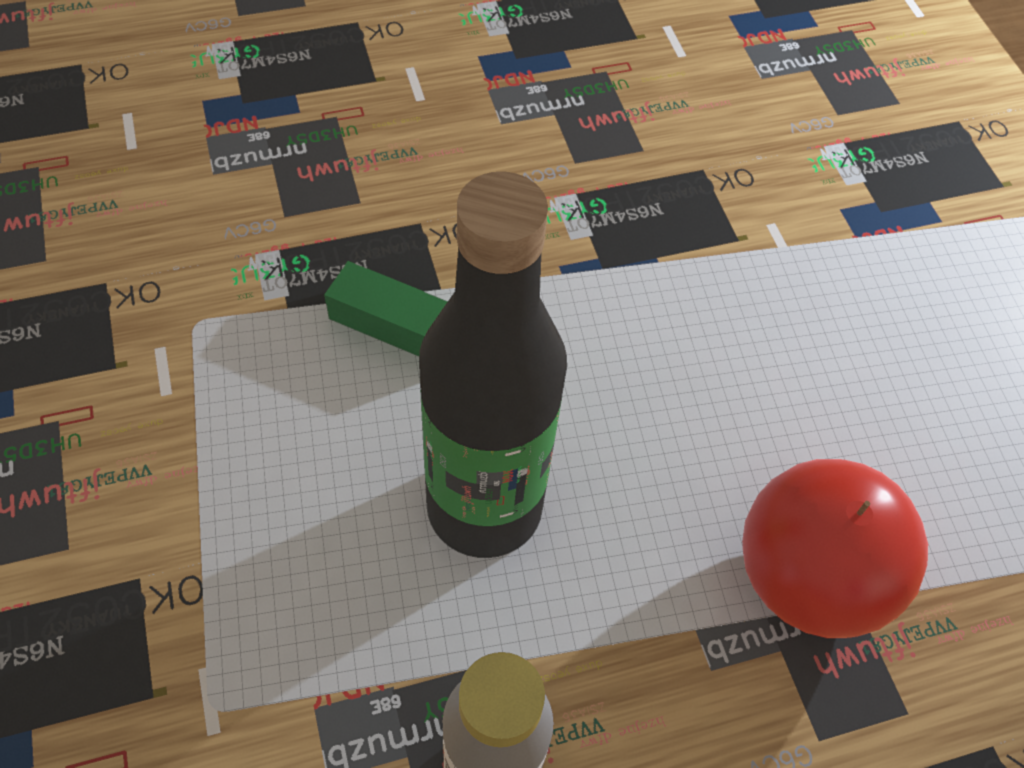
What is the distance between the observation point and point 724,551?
53.6 centimetres

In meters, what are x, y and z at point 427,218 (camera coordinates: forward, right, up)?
(0.641, -0.051, 0.101)

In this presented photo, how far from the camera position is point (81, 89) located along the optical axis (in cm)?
68.3

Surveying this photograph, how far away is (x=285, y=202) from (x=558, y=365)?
0.966ft

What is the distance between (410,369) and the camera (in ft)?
1.915

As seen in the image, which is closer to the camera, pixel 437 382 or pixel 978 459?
pixel 437 382

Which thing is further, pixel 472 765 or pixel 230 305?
pixel 230 305

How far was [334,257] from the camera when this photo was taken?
0.622 m

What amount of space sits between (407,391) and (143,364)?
14.5 centimetres

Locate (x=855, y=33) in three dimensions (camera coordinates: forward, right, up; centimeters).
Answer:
(74.7, 24.3, 24.8)

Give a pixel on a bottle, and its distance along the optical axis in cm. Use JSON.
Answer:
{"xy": [497, 716], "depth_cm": 36.3}

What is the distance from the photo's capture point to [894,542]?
18.19 inches

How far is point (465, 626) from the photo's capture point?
1.671ft

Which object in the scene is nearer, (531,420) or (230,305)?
(531,420)

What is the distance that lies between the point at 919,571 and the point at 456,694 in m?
0.218

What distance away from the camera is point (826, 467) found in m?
0.486

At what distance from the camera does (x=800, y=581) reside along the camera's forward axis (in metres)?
0.466
